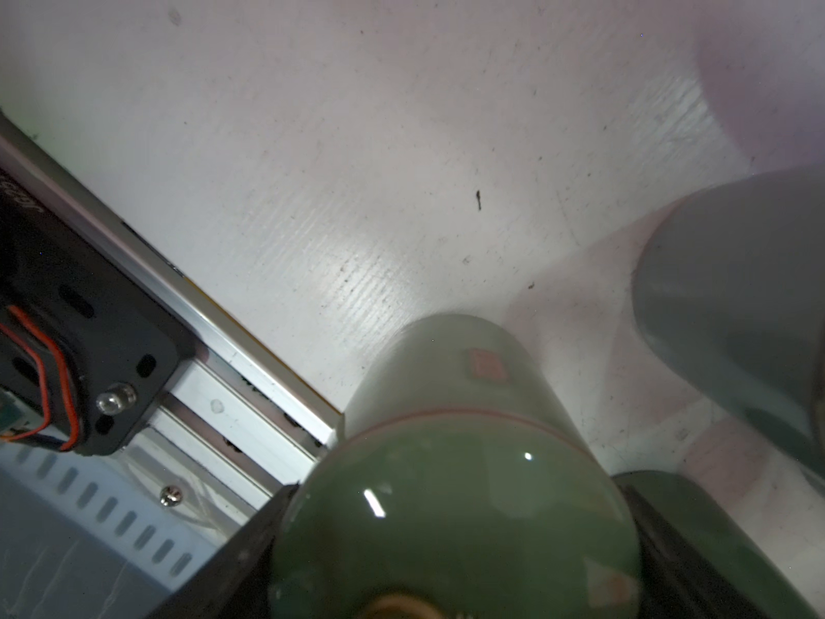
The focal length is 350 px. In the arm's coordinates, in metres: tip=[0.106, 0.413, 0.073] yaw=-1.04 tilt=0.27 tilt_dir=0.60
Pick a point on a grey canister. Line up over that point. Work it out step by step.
Grey canister: pixel (789, 349)
Where the gripper would land: (470, 400)
Offset right in the image ≈ 0.064 m
Offset up in the image ≈ 0.048 m
Image right, in the arm's axes = (cos(yaw), sin(yaw)) = (cos(-1.04), sin(-1.04)) = (0.506, -0.862)
Image up, in the arm's axes = (-sin(yaw), cos(yaw)) = (0.862, 0.506)
Move = offset right · image right + offset up · image up = 0.064 · (0.506, -0.862) + 0.048 · (0.862, 0.506) = (0.074, -0.031) m
Goal = tip + move = (0.106, 0.413) + (0.074, -0.031) = (0.180, 0.382) m
Distance to move = √(0.074² + (-0.031)²) = 0.080 m
Lined up already (within 0.02 m)? 0.080 ≥ 0.02, so no
